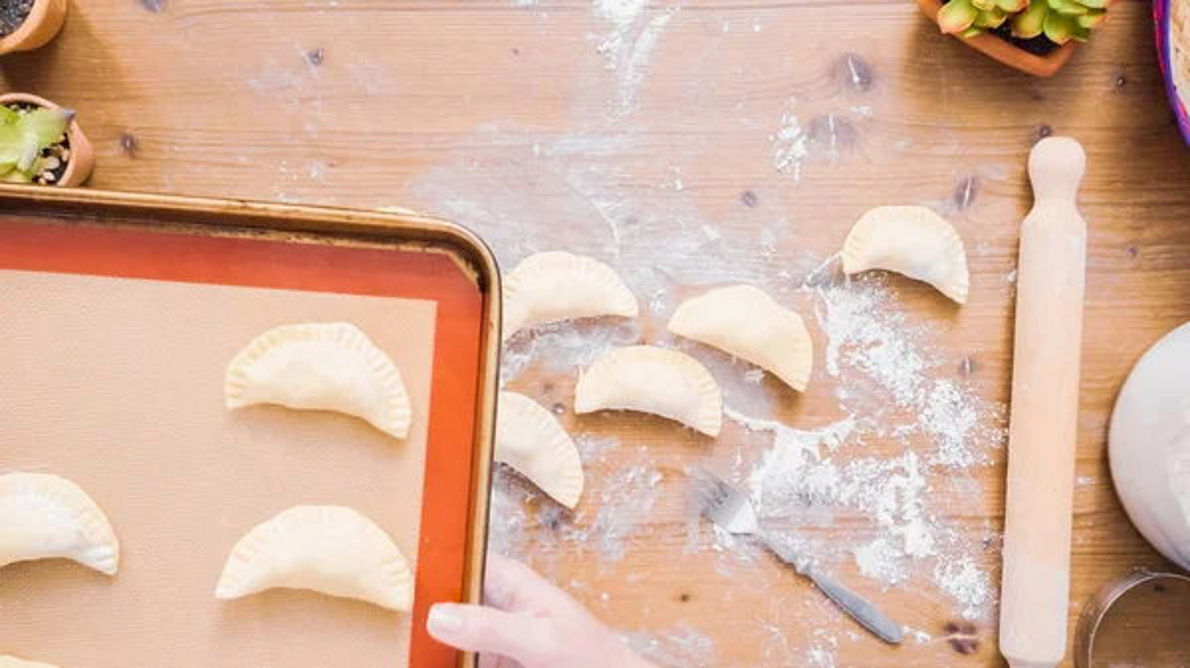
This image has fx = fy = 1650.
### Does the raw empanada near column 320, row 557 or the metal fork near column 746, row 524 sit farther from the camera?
The metal fork.

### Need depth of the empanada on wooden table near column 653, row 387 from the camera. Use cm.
About 119.7cm.

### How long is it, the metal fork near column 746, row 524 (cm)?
About 19.1cm.

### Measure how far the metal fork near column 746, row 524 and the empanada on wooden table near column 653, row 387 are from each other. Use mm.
About 122mm.

